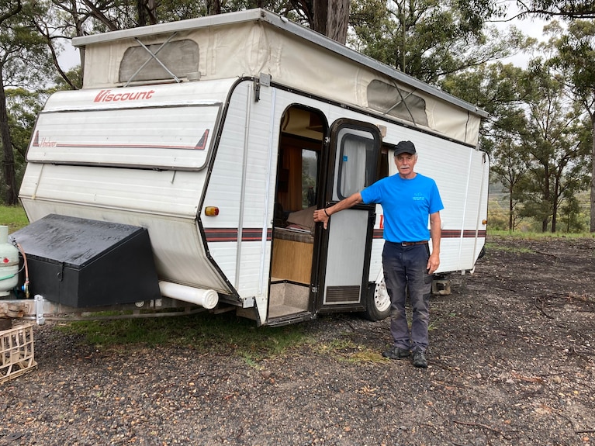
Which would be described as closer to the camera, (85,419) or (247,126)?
(85,419)

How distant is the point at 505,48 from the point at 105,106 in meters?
20.3

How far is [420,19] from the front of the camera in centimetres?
1844

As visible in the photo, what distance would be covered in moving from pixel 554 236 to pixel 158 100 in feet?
62.7

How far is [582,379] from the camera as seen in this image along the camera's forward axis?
4197mm

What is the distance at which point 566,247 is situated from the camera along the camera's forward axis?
48.0ft

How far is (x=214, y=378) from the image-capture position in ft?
12.5

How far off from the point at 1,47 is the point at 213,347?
22598 mm

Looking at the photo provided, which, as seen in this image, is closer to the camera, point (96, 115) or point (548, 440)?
point (548, 440)

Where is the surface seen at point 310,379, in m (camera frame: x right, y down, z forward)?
(0.11, 1.27, 3.89)

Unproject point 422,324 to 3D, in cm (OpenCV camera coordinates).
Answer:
(112, 91, 428)

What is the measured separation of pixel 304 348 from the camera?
15.1ft

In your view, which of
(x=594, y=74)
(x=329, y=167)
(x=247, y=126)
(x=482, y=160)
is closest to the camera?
(x=247, y=126)

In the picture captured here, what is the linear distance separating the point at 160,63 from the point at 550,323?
5352 millimetres

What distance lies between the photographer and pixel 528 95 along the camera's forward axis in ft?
74.0

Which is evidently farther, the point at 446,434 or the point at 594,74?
the point at 594,74

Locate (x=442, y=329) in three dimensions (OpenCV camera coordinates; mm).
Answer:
(1668, 1222, 5506)

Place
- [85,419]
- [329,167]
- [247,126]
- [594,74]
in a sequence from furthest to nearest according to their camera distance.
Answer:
[594,74] > [329,167] > [247,126] > [85,419]

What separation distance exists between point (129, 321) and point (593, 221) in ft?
82.5

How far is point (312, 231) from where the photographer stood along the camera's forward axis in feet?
16.0

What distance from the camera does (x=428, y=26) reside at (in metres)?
17.7

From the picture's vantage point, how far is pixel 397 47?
18010 millimetres

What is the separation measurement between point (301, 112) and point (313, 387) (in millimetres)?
3649
